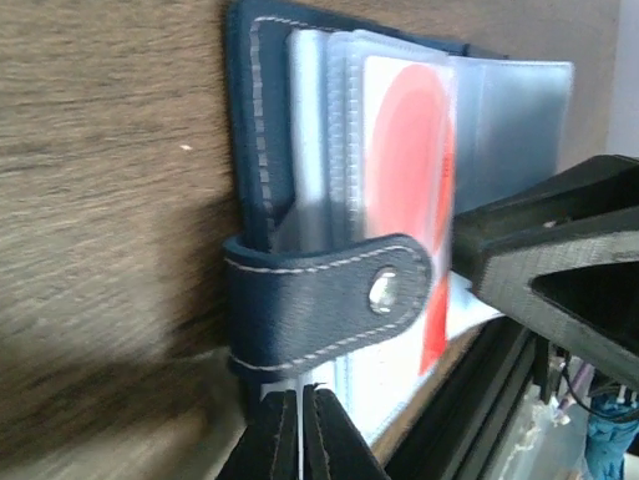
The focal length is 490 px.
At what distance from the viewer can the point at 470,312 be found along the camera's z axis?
17.7 cm

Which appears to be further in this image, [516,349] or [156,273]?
[516,349]

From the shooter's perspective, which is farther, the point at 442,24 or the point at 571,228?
the point at 442,24

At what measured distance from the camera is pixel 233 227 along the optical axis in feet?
0.296

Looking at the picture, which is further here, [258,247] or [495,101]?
[495,101]

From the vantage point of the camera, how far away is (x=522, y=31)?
0.237m

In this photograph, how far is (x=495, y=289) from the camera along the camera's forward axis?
14.1 cm

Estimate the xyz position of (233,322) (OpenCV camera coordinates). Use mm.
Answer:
(-15, 14, 82)

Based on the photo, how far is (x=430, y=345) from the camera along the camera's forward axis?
0.145m

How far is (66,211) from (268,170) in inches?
1.39

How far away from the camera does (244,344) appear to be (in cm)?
8.0

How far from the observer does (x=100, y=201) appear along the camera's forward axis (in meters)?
0.068

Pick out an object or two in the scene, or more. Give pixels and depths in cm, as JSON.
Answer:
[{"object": "holder", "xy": [257, 125], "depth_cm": 8.5}]

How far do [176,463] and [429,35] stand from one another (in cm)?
13.6

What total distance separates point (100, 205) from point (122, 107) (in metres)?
0.014

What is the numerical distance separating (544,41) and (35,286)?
0.296 metres

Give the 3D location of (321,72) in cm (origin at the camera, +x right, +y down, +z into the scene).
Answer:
(0.0, -3.1, 9.1)

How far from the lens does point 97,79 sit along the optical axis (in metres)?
0.065
